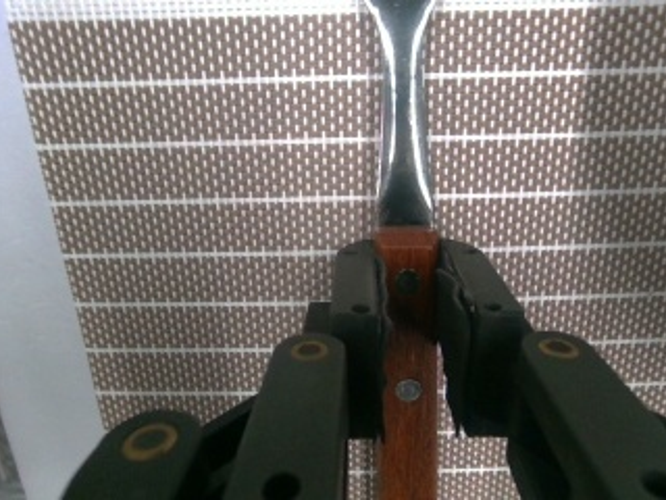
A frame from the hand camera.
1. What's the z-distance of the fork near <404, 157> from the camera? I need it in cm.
9.9 cm
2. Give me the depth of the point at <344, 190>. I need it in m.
0.105 m
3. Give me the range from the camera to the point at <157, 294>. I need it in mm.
118 mm
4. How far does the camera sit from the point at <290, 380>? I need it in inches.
2.5 in
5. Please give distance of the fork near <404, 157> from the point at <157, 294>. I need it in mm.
70 mm
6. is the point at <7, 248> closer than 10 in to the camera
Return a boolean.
True
